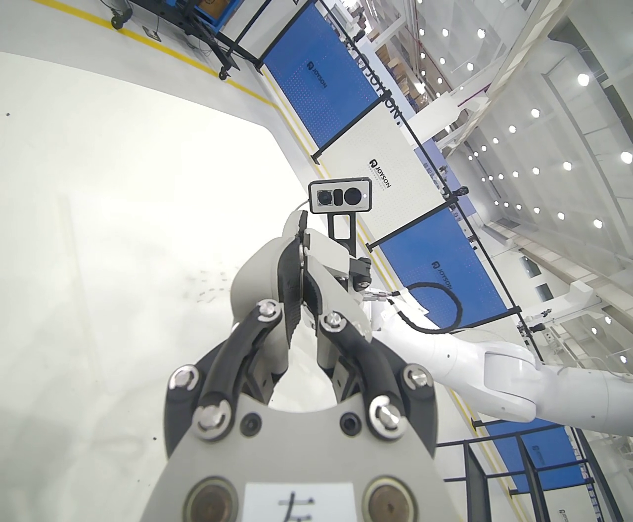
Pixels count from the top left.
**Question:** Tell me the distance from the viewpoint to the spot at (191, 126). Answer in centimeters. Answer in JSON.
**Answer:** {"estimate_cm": 41.7}

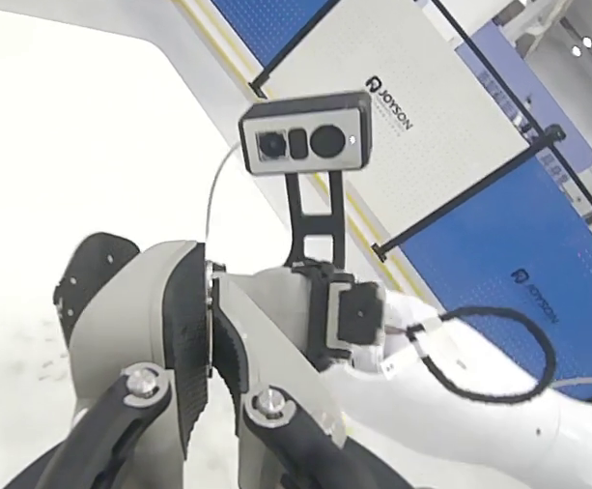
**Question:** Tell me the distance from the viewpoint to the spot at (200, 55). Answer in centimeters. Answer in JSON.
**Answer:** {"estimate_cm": 289.8}

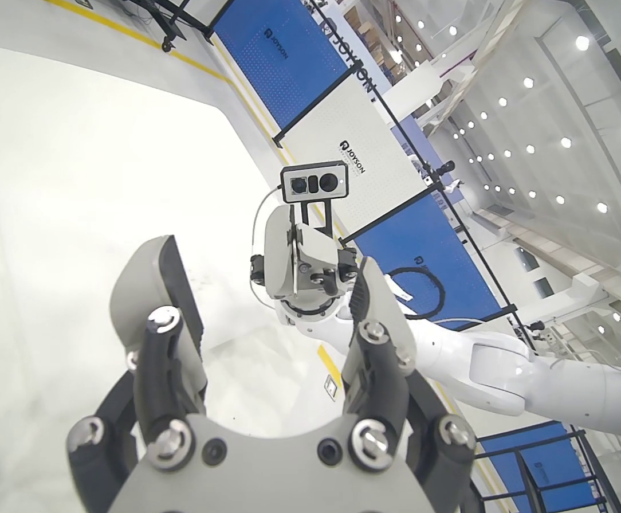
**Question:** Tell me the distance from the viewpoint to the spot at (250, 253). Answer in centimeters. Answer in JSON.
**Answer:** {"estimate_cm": 49.2}

